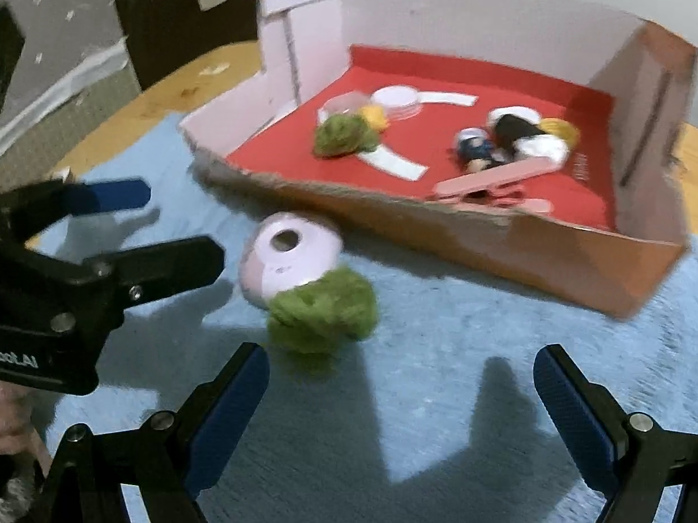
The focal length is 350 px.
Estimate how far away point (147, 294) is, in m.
0.086
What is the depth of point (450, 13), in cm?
25.3
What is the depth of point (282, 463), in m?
0.109
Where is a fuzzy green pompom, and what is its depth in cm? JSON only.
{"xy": [312, 317], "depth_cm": 11.8}
